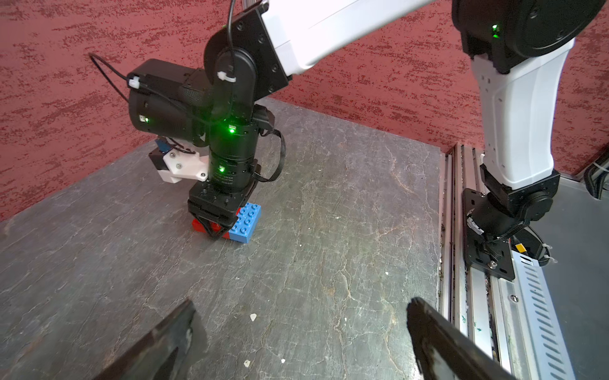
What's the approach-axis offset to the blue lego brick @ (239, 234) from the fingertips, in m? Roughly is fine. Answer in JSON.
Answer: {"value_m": 0.22}
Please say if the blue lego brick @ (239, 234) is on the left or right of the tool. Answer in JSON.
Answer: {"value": "left"}
